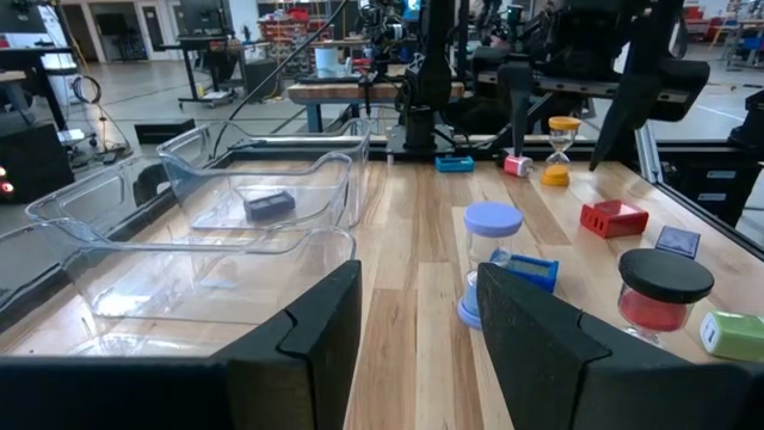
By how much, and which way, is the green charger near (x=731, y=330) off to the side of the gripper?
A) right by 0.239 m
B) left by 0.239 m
A
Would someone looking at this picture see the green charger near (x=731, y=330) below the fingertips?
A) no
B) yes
B
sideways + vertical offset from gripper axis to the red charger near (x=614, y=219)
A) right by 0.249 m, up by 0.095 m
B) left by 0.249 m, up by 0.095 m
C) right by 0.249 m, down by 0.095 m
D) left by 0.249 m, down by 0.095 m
C
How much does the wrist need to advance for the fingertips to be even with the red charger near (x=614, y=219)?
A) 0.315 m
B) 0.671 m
A
